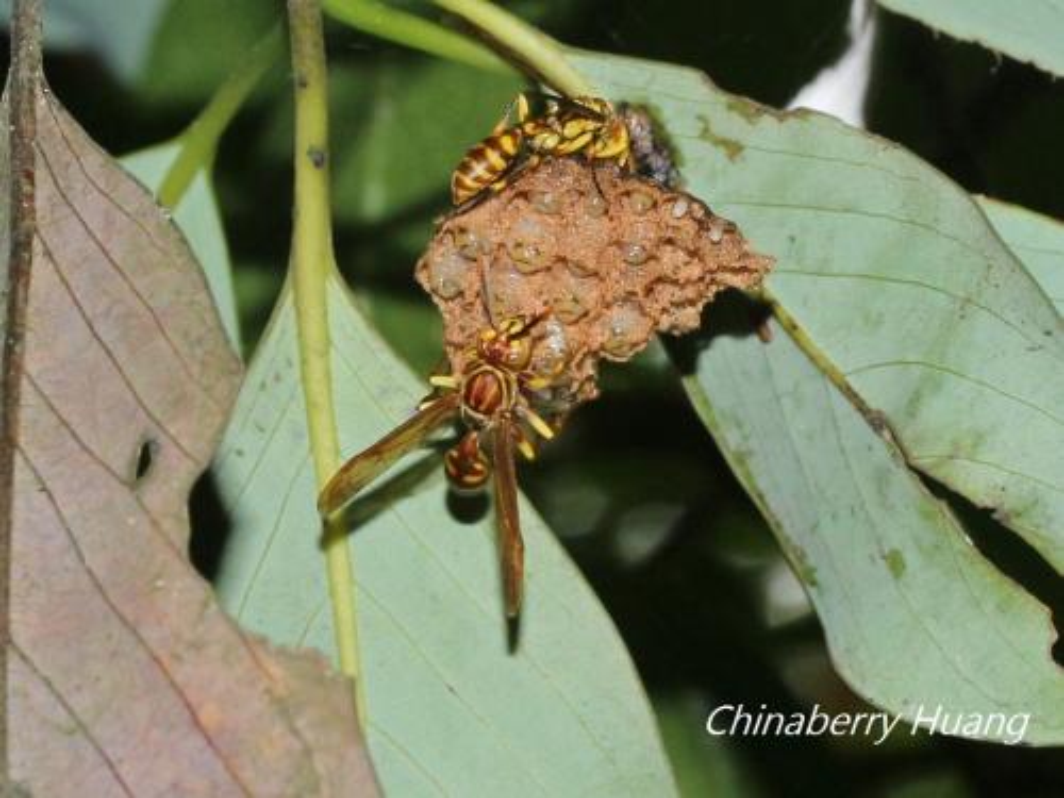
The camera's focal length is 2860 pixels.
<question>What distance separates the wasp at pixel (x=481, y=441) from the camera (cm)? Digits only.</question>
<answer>23.6</answer>
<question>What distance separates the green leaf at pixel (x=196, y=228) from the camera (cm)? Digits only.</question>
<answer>27.7</answer>
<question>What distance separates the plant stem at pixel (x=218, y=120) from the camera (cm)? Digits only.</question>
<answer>26.9</answer>
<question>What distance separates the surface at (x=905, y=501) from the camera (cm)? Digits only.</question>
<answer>23.5</answer>
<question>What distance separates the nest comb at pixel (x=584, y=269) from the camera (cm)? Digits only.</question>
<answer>23.4</answer>
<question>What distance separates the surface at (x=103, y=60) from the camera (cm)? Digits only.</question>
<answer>31.7</answer>
